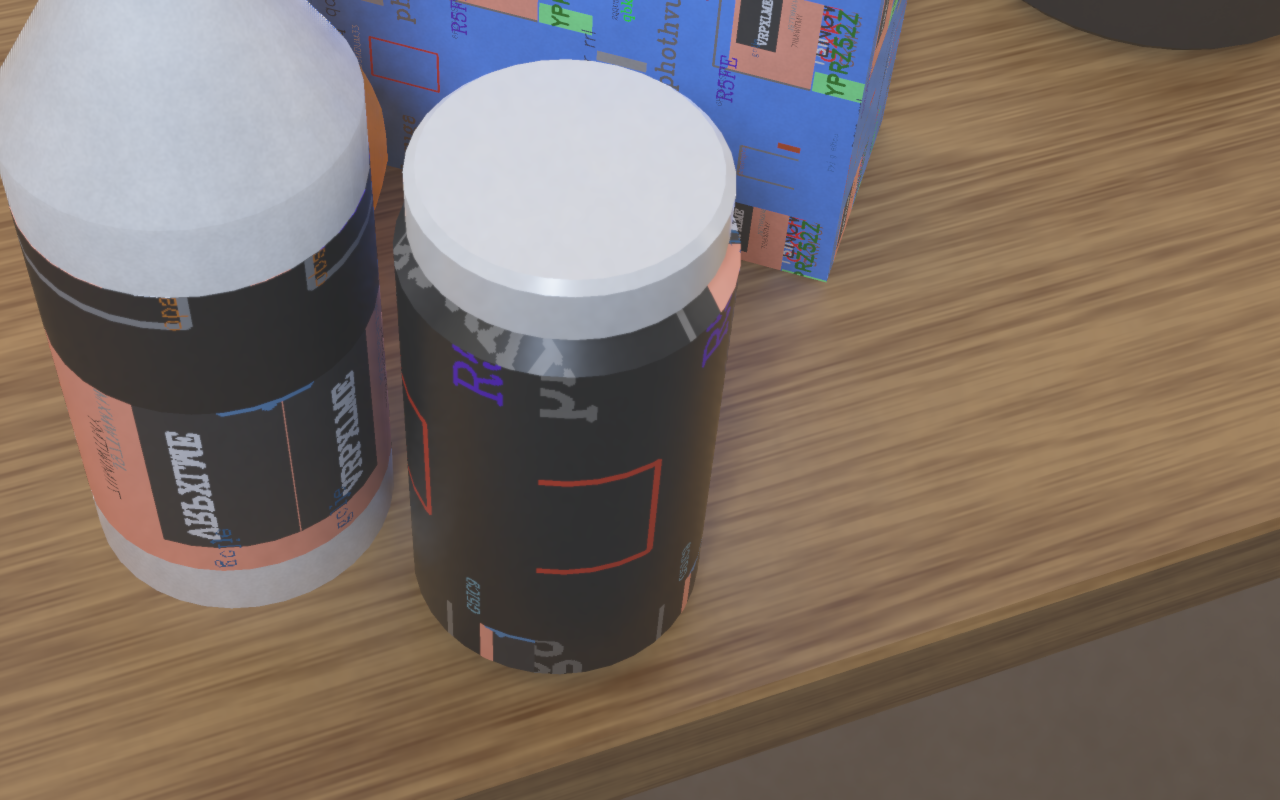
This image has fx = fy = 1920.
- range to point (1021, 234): 50.7 cm
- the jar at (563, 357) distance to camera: 33.1 cm
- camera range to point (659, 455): 35.9 cm
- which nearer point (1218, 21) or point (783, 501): point (783, 501)
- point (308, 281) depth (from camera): 35.4 cm
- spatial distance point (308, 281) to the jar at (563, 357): 5.5 cm
